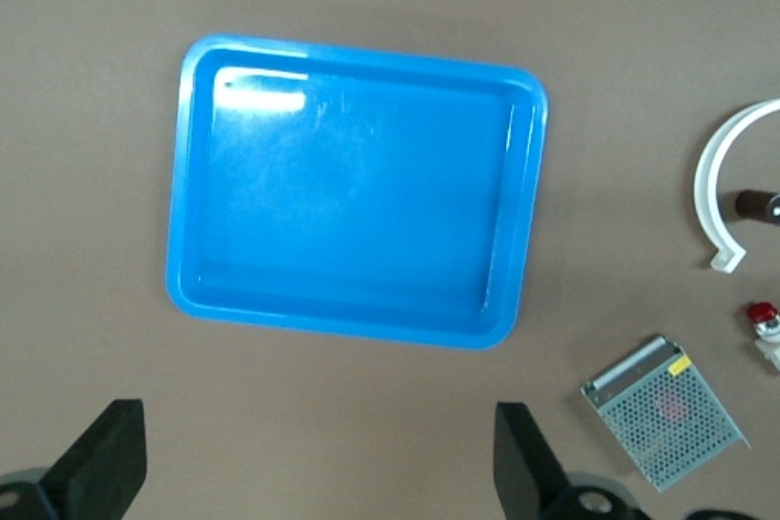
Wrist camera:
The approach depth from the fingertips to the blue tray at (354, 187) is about 41.3cm.
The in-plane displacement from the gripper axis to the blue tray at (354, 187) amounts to 0.7cm to the right and 4.8cm up.
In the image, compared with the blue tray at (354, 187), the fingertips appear lower.
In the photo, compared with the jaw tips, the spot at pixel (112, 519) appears lower.
